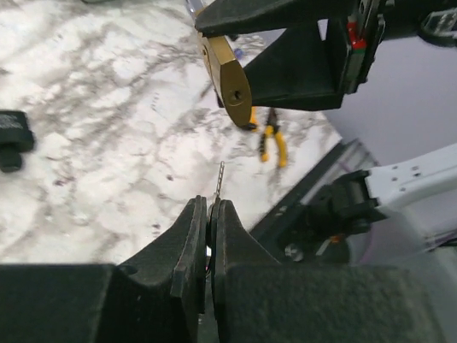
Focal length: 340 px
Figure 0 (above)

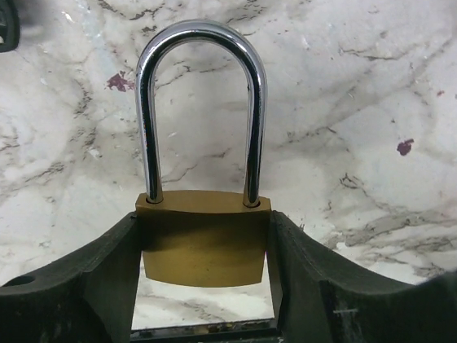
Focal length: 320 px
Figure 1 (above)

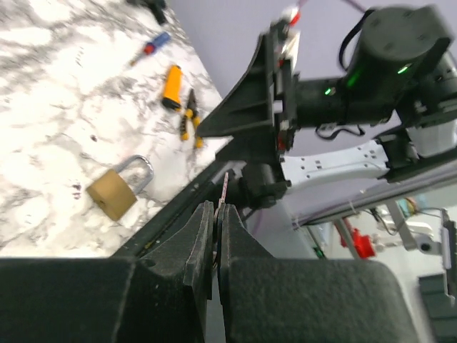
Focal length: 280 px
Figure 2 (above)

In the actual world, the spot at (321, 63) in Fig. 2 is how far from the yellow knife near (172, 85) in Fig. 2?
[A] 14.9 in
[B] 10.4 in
[A] 14.9 in
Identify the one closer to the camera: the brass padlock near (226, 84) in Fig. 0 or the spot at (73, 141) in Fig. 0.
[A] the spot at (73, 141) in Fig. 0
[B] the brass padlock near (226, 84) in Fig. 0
[B] the brass padlock near (226, 84) in Fig. 0
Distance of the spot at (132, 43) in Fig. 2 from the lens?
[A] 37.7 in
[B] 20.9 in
[B] 20.9 in
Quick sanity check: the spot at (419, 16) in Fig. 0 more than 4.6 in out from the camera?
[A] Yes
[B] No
[A] Yes
